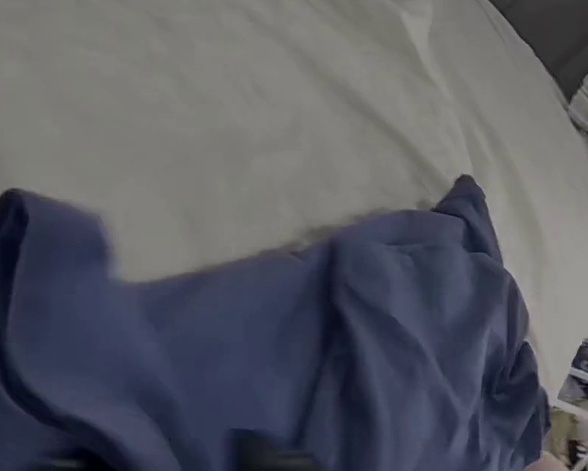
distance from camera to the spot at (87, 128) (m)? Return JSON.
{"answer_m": 0.181}
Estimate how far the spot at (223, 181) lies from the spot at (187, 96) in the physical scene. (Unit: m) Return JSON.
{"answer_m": 0.057}
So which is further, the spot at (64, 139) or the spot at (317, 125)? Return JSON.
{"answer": "spot at (317, 125)"}
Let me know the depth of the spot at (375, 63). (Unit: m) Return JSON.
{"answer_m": 0.370}
